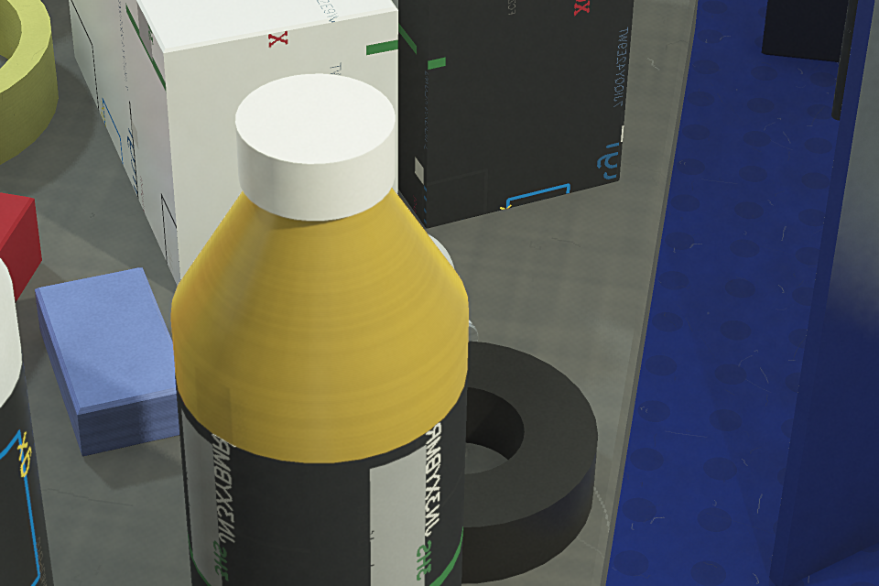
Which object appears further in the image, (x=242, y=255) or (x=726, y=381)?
(x=726, y=381)

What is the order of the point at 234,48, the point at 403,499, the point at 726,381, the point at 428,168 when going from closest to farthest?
the point at 403,499
the point at 234,48
the point at 428,168
the point at 726,381

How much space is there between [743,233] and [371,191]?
63.28 inches

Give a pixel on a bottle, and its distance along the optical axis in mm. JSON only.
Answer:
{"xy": [321, 360], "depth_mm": 418}

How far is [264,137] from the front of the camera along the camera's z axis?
408 millimetres

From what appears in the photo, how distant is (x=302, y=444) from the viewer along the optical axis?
16.75 inches

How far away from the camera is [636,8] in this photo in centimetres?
73.3

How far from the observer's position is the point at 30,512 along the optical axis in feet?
1.469

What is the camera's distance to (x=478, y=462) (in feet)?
1.837

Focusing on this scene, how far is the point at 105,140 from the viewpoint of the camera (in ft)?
2.194

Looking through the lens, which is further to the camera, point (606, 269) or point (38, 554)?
point (606, 269)

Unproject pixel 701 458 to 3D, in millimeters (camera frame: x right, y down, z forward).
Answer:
(210, 132, 1759)

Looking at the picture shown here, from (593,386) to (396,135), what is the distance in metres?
0.088

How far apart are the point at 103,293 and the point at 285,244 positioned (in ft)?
0.593

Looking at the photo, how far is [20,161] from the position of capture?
660 millimetres

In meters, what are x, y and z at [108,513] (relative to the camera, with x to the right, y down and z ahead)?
(-0.082, 0.054, 0.544)

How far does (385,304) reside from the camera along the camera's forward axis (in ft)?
1.378
